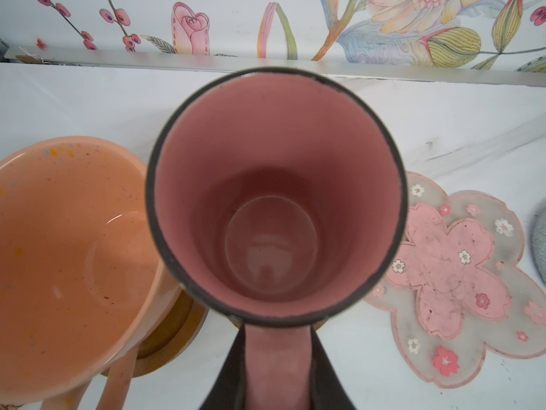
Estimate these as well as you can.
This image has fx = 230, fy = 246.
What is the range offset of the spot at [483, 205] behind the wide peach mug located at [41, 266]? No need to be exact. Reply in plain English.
Relative to the wide peach mug located at [41, 266], the spot at [483, 205] is further back by 5cm.
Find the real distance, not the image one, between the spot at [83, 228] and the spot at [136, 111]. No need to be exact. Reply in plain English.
Measured in 3D, the distance from the spot at [83, 228] to the spot at [136, 111] is 13cm.
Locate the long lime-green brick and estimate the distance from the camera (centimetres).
I can't spot any long lime-green brick.
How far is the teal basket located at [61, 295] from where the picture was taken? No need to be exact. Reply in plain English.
I can't tell, because I don't see any teal basket.
